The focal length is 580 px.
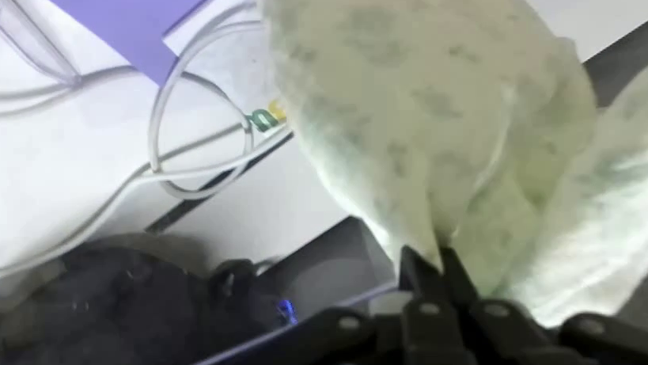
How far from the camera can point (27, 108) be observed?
566mm

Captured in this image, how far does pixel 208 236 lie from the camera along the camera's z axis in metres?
0.736

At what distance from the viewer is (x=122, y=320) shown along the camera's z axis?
66.8 cm

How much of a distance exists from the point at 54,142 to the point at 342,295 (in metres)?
0.380

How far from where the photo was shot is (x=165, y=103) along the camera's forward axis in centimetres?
58.9

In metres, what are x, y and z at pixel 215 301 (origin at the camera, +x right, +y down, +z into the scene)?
(-0.144, 0.158, 0.763)

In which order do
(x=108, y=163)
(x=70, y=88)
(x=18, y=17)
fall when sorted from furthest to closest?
1. (x=108, y=163)
2. (x=70, y=88)
3. (x=18, y=17)

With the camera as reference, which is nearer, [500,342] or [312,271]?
[500,342]

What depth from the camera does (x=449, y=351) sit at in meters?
0.102

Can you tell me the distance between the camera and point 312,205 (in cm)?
74.2

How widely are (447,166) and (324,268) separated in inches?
24.65

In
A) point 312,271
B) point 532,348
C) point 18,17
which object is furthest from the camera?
point 312,271

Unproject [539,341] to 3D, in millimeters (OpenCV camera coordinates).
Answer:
(43, 32, 113)

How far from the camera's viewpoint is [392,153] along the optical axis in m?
0.169

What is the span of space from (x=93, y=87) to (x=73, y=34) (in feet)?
0.178

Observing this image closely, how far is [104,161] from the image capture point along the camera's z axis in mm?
626

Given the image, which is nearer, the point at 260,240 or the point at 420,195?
the point at 420,195

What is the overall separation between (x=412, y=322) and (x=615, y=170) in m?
0.071

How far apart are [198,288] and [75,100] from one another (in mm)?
295

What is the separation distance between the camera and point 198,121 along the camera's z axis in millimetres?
619

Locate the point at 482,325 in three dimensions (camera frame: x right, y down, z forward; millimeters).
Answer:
(34, 31, 122)

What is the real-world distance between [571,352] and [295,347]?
0.051 metres

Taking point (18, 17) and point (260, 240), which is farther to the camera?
point (260, 240)
